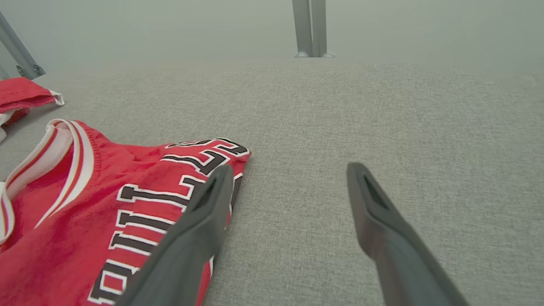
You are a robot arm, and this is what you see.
Question: How far is the spot at (498,255) away from the spot at (473,241)? (in centimeters) Just the number.
Answer: 1.5

Question: What's the depth to the spot at (540,118)? (in centimeters) Just the number.
Answer: 25.6

Question: how far between the spot at (540,118) and the spot at (167,48)
(in centimeters) Just the number.
Answer: 85.1

Question: Is the spot at (239,276) farther from the camera than the spot at (103,167)? Return a boolean.
Answer: false

Question: Say which is more distant from the camera: the spot at (76,295) or the spot at (167,48).
Answer: spot at (167,48)

